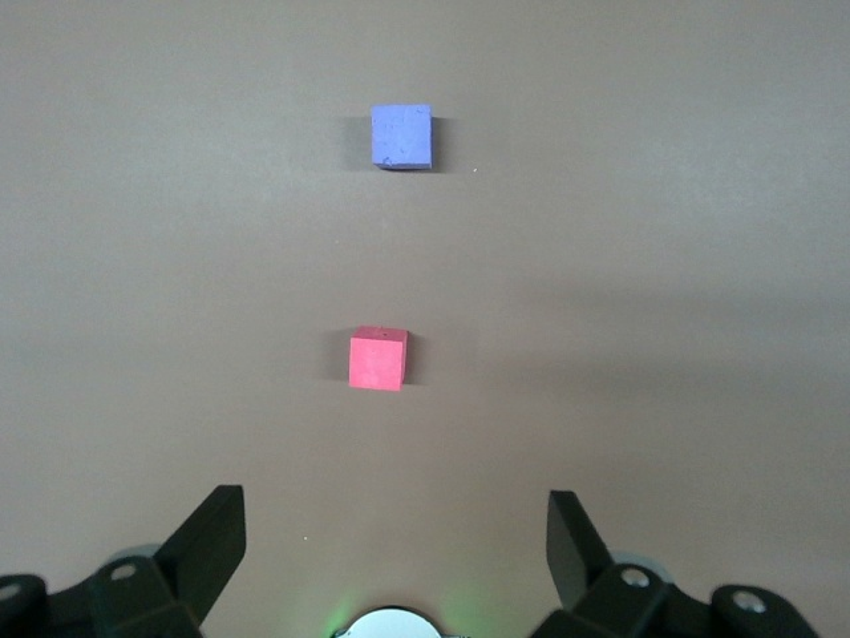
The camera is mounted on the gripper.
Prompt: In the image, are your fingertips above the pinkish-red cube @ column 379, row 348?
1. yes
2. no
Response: 2. no

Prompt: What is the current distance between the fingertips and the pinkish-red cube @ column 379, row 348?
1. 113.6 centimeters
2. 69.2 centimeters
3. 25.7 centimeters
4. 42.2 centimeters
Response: 4. 42.2 centimeters

